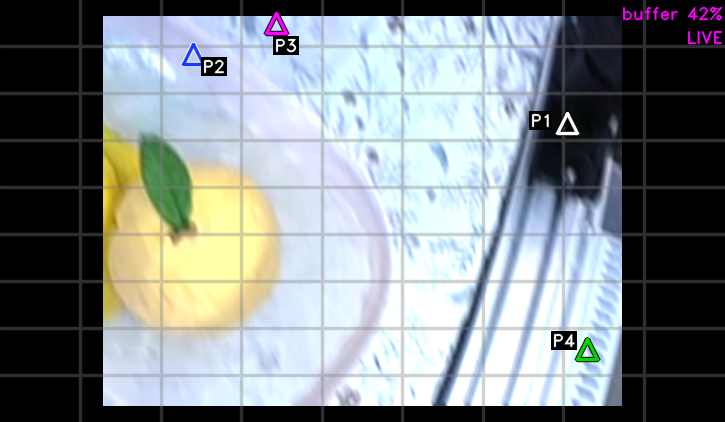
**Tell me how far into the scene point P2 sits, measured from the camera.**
19.5 cm from the camera.

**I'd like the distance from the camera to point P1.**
59.3 cm.

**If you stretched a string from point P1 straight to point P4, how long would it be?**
It's about 19.9 cm.

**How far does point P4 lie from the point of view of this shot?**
Looks like 52.6 cm.

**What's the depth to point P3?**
It's 58.3 cm away.

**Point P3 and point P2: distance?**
Roughly 40.7 cm.

